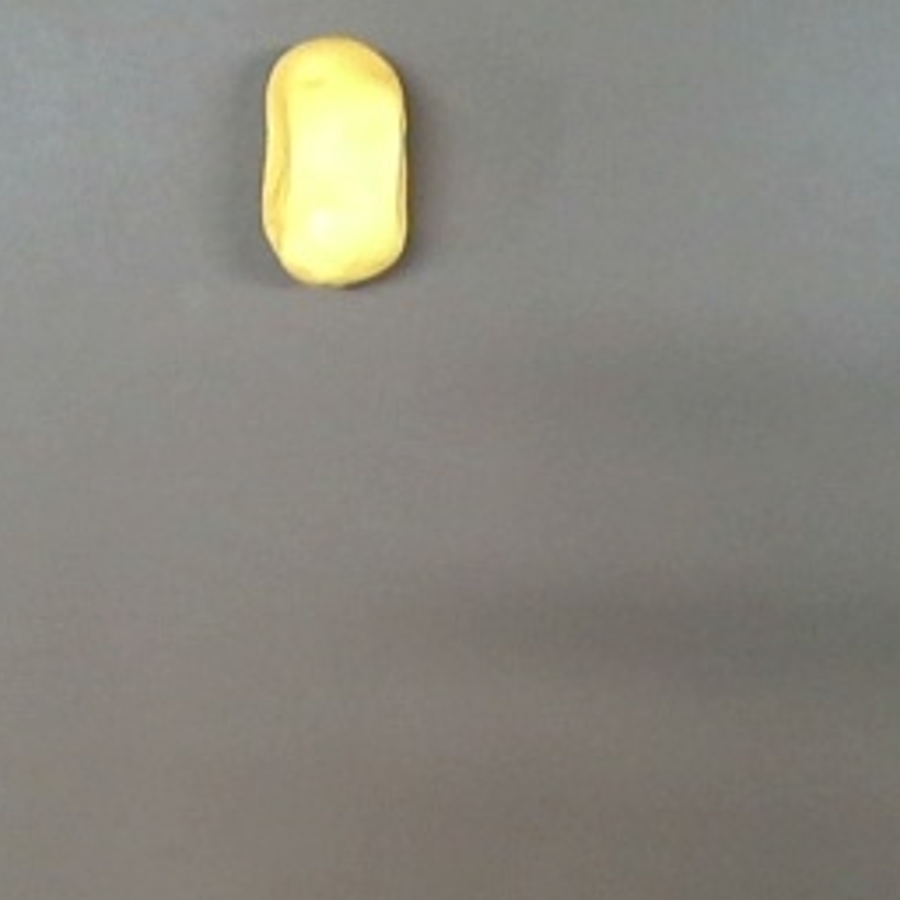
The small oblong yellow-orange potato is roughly 52mm across.
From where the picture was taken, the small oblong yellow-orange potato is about 505mm away.
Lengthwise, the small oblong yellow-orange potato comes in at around 89mm.
